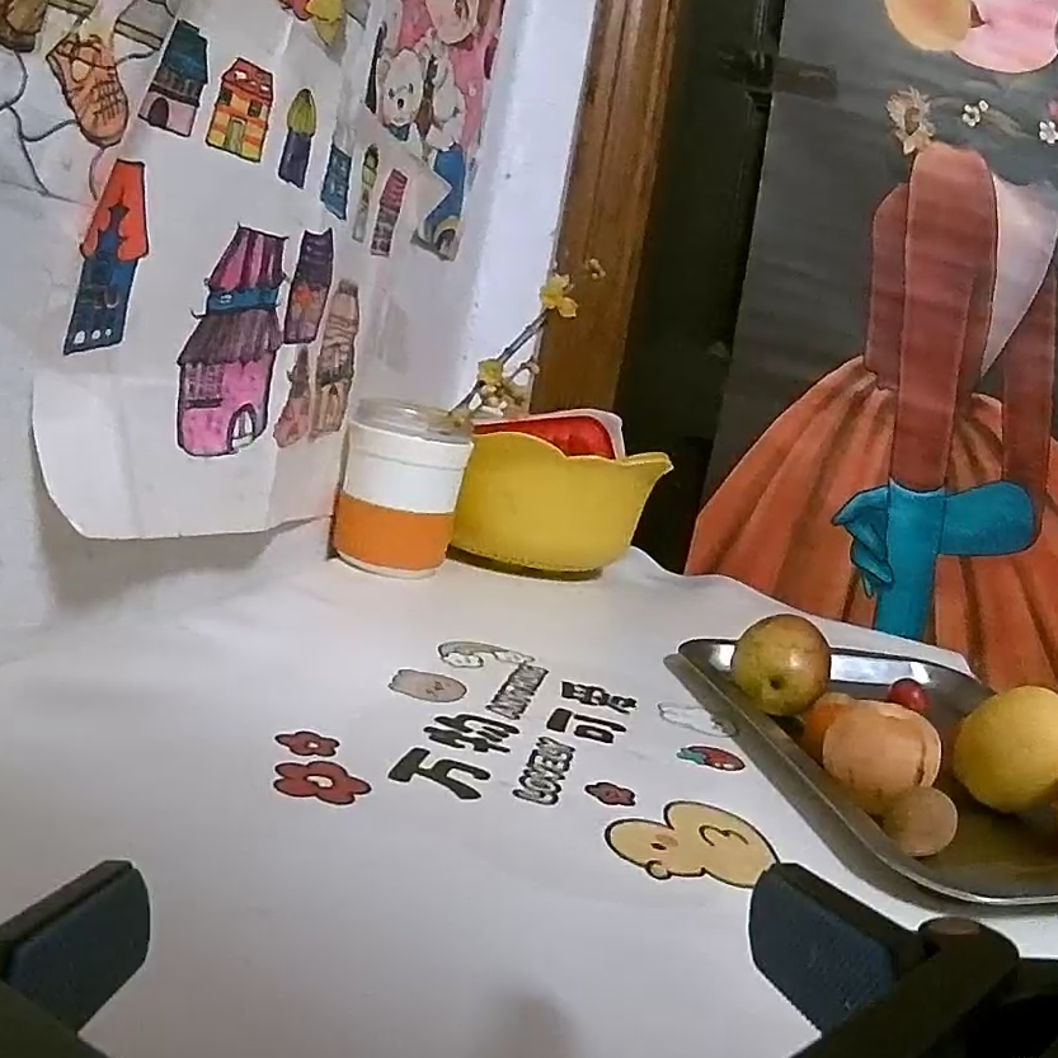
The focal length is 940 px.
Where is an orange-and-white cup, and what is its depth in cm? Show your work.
Location: (401, 474)
Edge pixels: (342, 477), (456, 500)
Size in pixels = √((456 - 342)² + (500 - 477)²) = 116 px
True size ≈ 7.7 cm
Depth = focal length · true size / size in pixels = 940 · 7.7 / 116 = 62.4 cm
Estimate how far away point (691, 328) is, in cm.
100.7
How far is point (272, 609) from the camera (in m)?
0.487
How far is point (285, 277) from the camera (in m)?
0.445
